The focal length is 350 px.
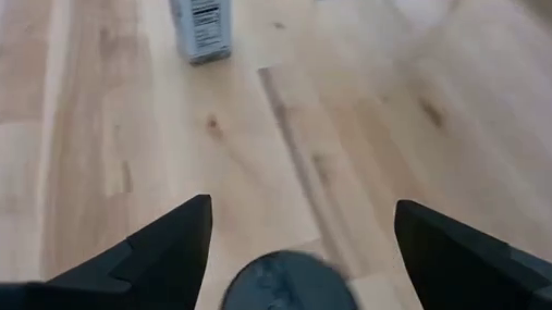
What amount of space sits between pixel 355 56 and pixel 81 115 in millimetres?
250

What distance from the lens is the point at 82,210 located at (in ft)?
0.77

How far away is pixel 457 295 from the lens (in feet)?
0.25

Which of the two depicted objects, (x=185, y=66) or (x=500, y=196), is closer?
(x=500, y=196)

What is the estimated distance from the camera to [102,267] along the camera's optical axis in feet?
0.20

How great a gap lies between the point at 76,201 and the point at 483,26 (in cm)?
43.3

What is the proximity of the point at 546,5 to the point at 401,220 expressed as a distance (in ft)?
0.45

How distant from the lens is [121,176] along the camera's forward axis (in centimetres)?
25.0

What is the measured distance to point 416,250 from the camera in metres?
0.09

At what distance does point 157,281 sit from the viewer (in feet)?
0.22

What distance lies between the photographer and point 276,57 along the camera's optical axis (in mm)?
334

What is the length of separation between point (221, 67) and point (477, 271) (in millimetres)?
283

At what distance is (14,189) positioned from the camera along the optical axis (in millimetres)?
237

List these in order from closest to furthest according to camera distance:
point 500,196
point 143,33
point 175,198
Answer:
point 175,198, point 500,196, point 143,33

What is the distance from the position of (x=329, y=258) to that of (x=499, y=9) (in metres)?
0.38

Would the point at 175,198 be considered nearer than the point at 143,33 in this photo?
Yes

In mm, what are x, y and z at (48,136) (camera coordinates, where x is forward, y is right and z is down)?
(264, -172, -14)

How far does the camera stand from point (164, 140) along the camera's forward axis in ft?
0.89

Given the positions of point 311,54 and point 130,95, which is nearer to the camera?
point 130,95

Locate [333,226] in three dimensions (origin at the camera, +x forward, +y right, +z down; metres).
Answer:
(0.242, 0.039, 0.049)

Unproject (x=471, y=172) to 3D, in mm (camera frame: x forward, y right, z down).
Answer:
(277, 154, 14)

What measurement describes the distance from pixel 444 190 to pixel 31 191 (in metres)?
0.29

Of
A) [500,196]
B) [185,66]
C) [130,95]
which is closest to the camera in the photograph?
[500,196]
